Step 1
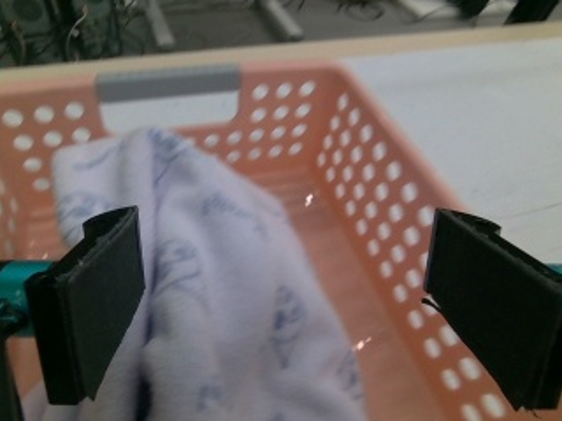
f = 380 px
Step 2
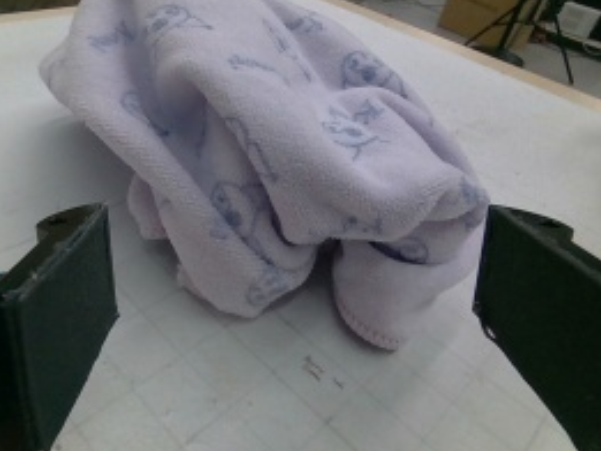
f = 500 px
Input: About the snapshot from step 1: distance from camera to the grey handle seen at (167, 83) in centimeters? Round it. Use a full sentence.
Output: The grey handle seen at (167, 83) appears at a camera distance of 21 cm.
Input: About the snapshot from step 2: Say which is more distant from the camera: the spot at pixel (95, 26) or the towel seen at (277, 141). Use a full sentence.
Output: Seen from the camera, of the spot at pixel (95, 26) and the towel seen at (277, 141) the further one is the spot at pixel (95, 26).
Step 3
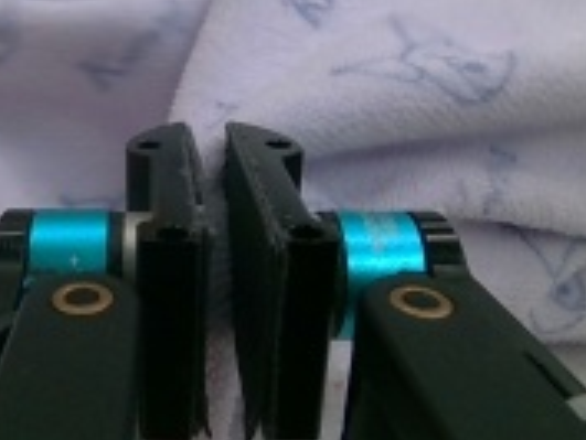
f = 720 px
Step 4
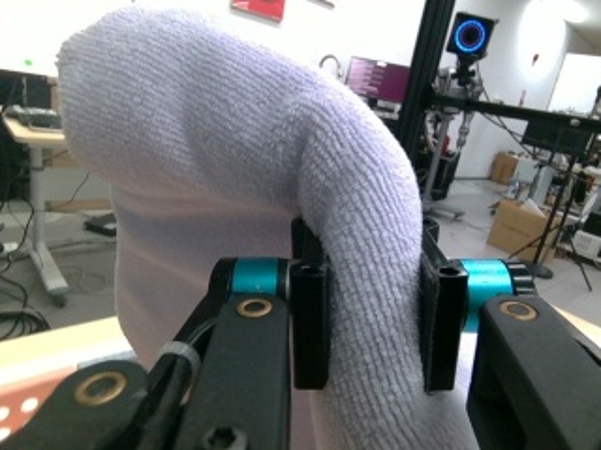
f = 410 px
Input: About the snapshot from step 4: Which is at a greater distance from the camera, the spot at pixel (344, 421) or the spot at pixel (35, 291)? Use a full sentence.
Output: Ranking the spot at pixel (344, 421) and the spot at pixel (35, 291) by depth, the farther comes out as the spot at pixel (35, 291).
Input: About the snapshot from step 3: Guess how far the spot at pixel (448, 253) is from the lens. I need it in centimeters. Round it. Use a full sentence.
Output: From the lens, the spot at pixel (448, 253) is about 9 cm away.
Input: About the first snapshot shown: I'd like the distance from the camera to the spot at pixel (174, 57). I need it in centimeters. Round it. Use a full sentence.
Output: The spot at pixel (174, 57) lies at roughly 41 cm from the camera.
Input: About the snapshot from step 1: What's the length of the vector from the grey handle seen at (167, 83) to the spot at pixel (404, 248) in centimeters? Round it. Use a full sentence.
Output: A straight line from the grey handle seen at (167, 83) to the spot at pixel (404, 248) would be 15 cm long.
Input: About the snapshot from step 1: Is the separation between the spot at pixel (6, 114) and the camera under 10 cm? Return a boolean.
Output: false
